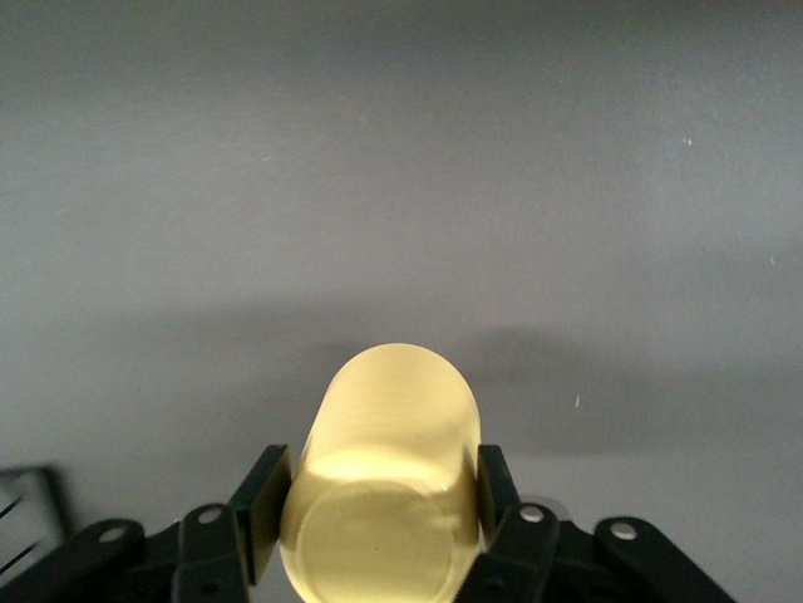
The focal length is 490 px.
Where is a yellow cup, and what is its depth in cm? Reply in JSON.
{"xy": [380, 514], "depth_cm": 12.9}
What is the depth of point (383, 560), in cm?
13.0
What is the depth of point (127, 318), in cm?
31.6
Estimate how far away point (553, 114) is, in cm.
26.3
